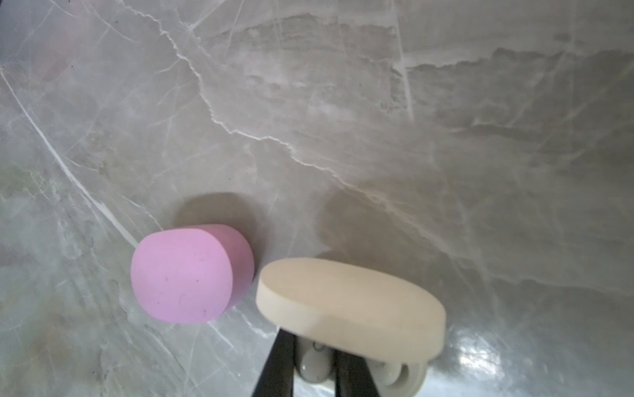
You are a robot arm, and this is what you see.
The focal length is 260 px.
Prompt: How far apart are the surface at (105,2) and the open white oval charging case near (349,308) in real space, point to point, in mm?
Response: 221

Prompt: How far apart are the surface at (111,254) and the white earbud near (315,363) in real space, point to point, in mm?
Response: 157

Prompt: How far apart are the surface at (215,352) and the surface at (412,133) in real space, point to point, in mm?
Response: 146

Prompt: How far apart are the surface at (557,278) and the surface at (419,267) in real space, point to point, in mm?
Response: 47

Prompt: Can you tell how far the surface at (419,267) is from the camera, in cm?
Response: 11.3

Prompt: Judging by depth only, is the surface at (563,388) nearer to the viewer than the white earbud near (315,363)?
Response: Nope.

